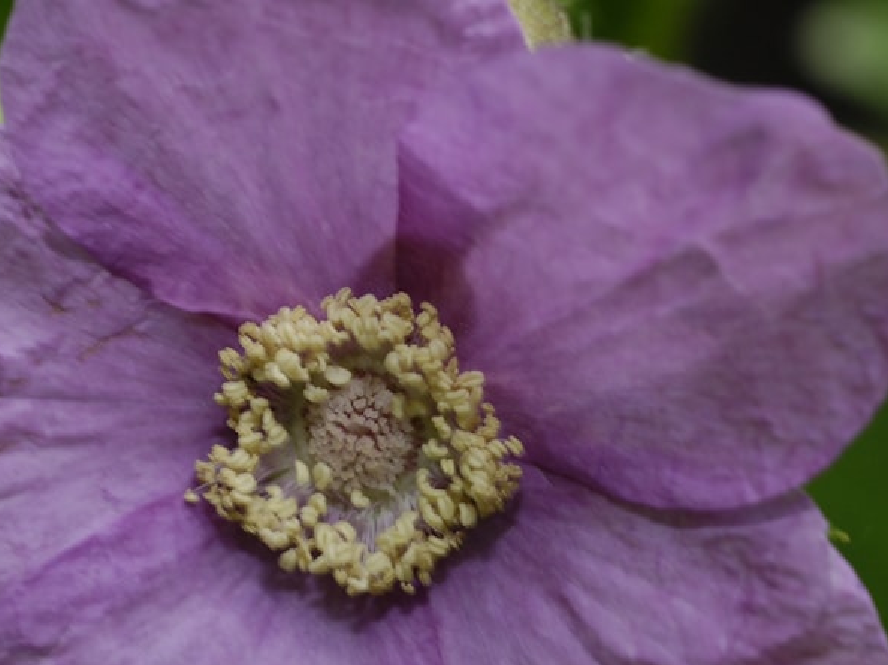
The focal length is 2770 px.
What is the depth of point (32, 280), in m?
0.10
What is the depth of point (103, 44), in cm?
10.2
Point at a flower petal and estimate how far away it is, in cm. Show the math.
Location: (655, 269)
Opposite edges: (408, 126), (879, 399)
Apparent size = sqrt((879 - 408)^2 + (399 - 126)^2) = 544 px
True size ≈ 2.0 cm
Depth = focal length * true size / apparent size = 2770 * 2.0 / 544 = 10.2 cm
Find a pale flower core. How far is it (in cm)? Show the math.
Location: (358, 441)
Opposite edges: (223, 351), (474, 525)
Apparent size = sqrt((474 - 223)^2 + (525 - 351)^2) = 305 px
True size ≈ 1.2 cm
Depth = focal length * true size / apparent size = 2770 * 1.2 / 305 = 10.9 cm
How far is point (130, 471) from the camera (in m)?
0.11
